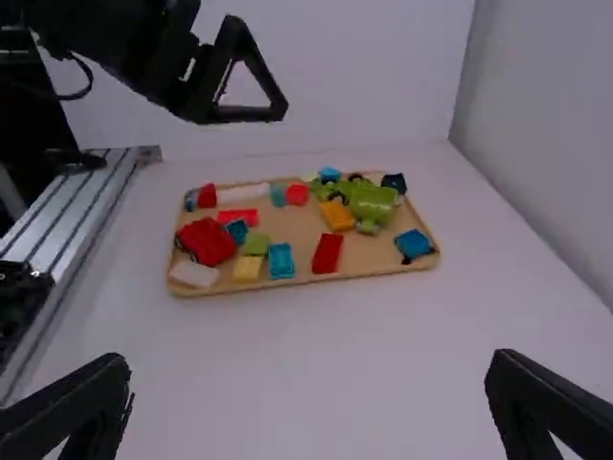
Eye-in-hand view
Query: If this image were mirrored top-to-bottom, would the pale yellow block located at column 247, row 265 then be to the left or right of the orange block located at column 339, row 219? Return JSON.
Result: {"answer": "left"}
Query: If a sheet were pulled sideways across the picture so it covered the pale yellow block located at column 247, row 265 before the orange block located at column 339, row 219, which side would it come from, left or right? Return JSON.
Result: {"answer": "left"}
